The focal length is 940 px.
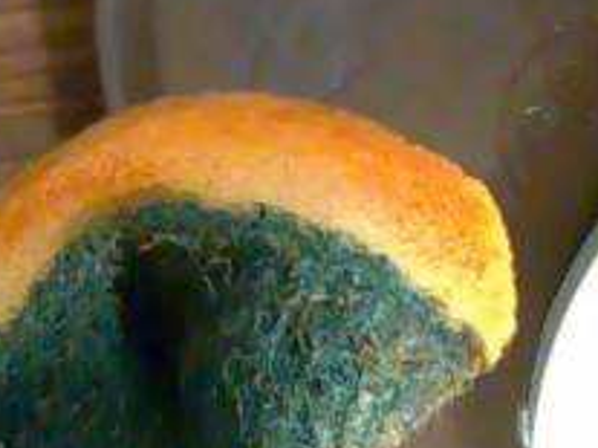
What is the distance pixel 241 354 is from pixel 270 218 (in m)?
0.011

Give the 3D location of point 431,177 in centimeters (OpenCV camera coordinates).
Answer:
(1.1, -0.4, 8.3)

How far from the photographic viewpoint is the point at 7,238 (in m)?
0.077

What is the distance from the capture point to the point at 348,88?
0.760 ft

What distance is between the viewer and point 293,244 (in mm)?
75

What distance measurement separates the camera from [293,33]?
224mm

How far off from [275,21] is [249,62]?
0.038ft

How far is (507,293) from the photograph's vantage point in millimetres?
83

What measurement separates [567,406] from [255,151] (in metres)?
0.218

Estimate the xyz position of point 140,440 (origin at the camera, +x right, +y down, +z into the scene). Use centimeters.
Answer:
(-1.3, 1.7, 7.6)

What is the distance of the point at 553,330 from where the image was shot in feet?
0.855

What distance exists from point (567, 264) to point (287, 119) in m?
0.195

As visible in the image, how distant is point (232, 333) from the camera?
75 millimetres

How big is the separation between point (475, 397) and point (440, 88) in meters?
0.088

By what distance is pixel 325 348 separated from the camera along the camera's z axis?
0.250ft

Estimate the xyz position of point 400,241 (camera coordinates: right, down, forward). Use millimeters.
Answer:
(8, 1, 78)

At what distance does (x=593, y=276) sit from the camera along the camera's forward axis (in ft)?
0.832
